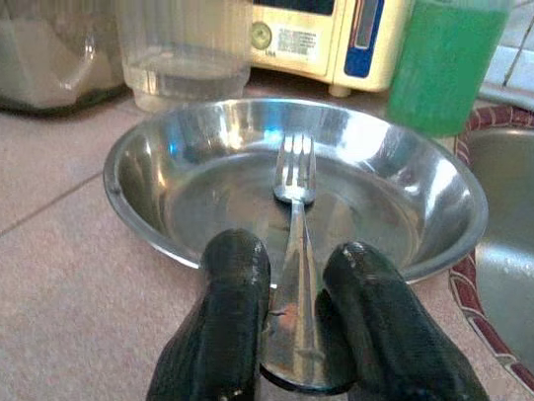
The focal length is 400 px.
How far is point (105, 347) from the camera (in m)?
0.130
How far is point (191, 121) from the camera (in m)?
0.211
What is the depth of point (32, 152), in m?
0.224
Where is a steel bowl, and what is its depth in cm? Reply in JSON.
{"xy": [188, 175], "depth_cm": 20.1}
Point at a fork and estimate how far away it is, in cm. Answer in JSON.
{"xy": [306, 358], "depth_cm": 8.2}
